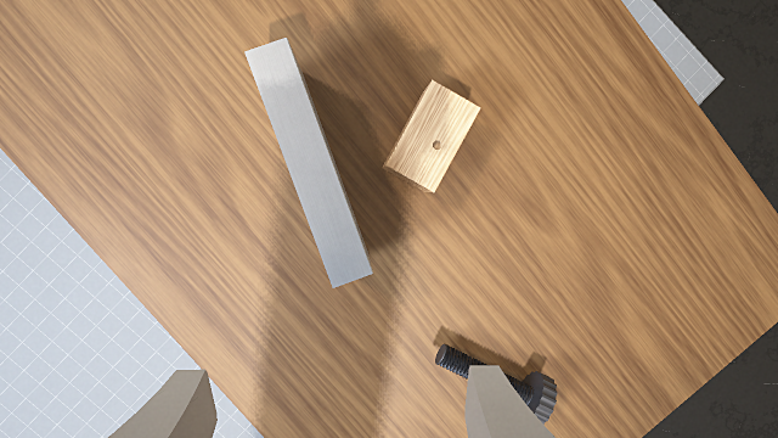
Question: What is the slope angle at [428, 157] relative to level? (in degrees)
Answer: 0 degrees

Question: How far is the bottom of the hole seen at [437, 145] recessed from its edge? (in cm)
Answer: 0.4 cm

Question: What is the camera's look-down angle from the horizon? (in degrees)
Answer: 84 degrees

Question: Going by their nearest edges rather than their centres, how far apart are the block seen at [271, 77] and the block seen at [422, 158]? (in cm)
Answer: 3.0 cm

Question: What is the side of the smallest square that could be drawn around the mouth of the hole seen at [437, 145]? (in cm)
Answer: 0.6 cm

